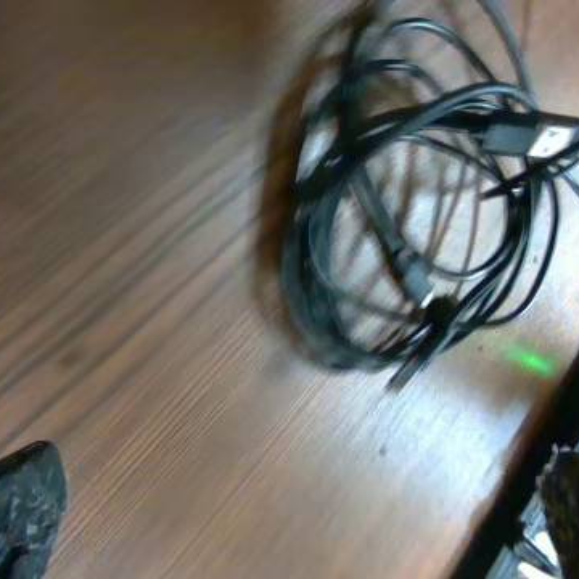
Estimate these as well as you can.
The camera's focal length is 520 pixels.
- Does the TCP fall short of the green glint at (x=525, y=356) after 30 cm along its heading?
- No.
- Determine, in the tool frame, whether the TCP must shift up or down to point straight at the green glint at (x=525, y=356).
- Move down.
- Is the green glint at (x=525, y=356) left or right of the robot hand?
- Pretty sure it's right.
